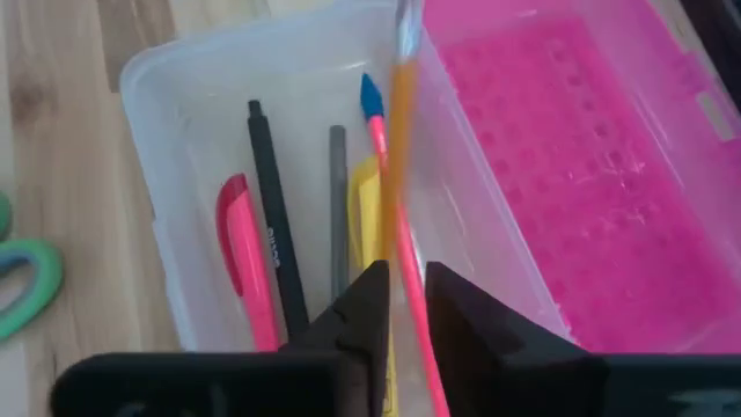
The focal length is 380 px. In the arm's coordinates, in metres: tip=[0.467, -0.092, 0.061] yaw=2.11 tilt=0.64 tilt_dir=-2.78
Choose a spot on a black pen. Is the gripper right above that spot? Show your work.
Black pen: pixel (272, 209)
Going straight down, the gripper lands at: (374, 291)
Offset right in the picture: about -0.047 m
Offset up in the picture: about 0.034 m
Picture right, in the arm's axes = (cos(yaw), sin(yaw)) = (cos(2.11), sin(2.11)) = (-0.513, 0.858)
Picture up, in the arm's axes = (-sin(yaw), cos(yaw)) = (-0.858, -0.513)
Move = offset right * picture right + offset up * picture up = -0.047 * (-0.513, 0.858) + 0.034 * (-0.858, -0.513) = (-0.005, -0.058) m
Goal = tip + move = (0.467, -0.092) + (-0.005, -0.058) = (0.462, -0.150) m
Distance to move = sqrt((-0.005)^2 + (-0.058)^2) = 0.058 m
Lined up (within 0.02 m)? 0.058 >= 0.02, so no
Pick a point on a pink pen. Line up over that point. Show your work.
Pink pen: pixel (242, 266)
Going straight down, the gripper lands at: (374, 291)
Offset right in the picture: about -0.058 m
Offset up in the picture: about 0.009 m
Picture right, in the arm's axes = (cos(yaw), sin(yaw)) = (cos(2.11), sin(2.11)) = (-0.513, 0.858)
Picture up, in the arm's axes = (-sin(yaw), cos(yaw)) = (-0.858, -0.513)
Move = offset right * picture right + offset up * picture up = -0.058 * (-0.513, 0.858) + 0.009 * (-0.858, -0.513) = (0.022, -0.054) m
Goal = tip + move = (0.467, -0.092) + (0.022, -0.054) = (0.489, -0.146) m
Distance to move = sqrt(0.022^2 + (-0.054)^2) = 0.058 m
Lined up to begin with (within 0.02 m)? 0.058 >= 0.02, so no
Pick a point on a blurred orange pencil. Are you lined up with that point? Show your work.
Blurred orange pencil: pixel (403, 127)
Going straight down, the gripper lands at: (374, 291)
Offset right in the picture: about 0.013 m
Offset up in the picture: about 0.080 m
Picture right, in the arm's axes = (cos(yaw), sin(yaw)) = (cos(2.11), sin(2.11)) = (-0.513, 0.858)
Picture up, in the arm's axes = (-sin(yaw), cos(yaw)) = (-0.858, -0.513)
Move = offset right * picture right + offset up * picture up = 0.013 * (-0.513, 0.858) + 0.080 * (-0.858, -0.513) = (-0.075, -0.030) m
Goal = tip + move = (0.467, -0.092) + (-0.075, -0.030) = (0.392, -0.122) m
Distance to move = sqrt((-0.075)^2 + (-0.030)^2) = 0.081 m
Lined up (within 0.02 m)? 0.081 >= 0.02, so no
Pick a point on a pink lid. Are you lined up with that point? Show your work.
Pink lid: pixel (579, 174)
Going straight down, the gripper lands at: (374, 291)
Offset right in the picture: about 0.112 m
Offset up in the picture: about 0.063 m
Picture right, in the arm's axes = (cos(yaw), sin(yaw)) = (cos(2.11), sin(2.11)) = (-0.513, 0.858)
Picture up, in the arm's axes = (-sin(yaw), cos(yaw)) = (-0.858, -0.513)
Move = offset right * picture right + offset up * picture up = 0.112 * (-0.513, 0.858) + 0.063 * (-0.858, -0.513) = (-0.112, 0.064) m
Goal = tip + move = (0.467, -0.092) + (-0.112, 0.064) = (0.355, -0.028) m
Distance to move = sqrt((-0.112)^2 + 0.064^2) = 0.129 m
Lined up (within 0.02 m)? 0.129 >= 0.02, so no
